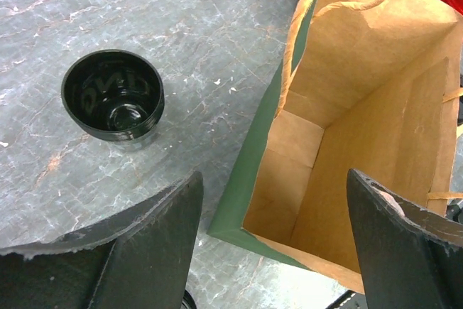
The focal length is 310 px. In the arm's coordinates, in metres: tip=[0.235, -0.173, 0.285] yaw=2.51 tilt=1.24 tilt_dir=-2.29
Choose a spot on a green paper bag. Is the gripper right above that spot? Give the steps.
Green paper bag: at (353, 113)
Going straight down, the gripper lands at: (219, 223)
Gap right in the picture ≈ 0.150 m
Gap up in the picture ≈ 0.128 m
Picture right, in the arm's axes = (cos(yaw), sin(yaw)) = (cos(2.51), sin(2.51)) = (-0.807, 0.590)
Picture up, in the arm's axes = (-sin(yaw), cos(yaw)) = (-0.590, -0.807)
Move = gap right × picture right + gap up × picture up = 0.150 × (-0.807, 0.590) + 0.128 × (-0.590, -0.807) = (-0.197, -0.015) m
New position = tip + move = (0.235, -0.173) + (-0.197, -0.015) = (0.038, -0.188) m
Distance to move = √((-0.197)² + (-0.015)²) = 0.198 m
Lined up (within 0.02 m)? 0.198 ≥ 0.02, so no
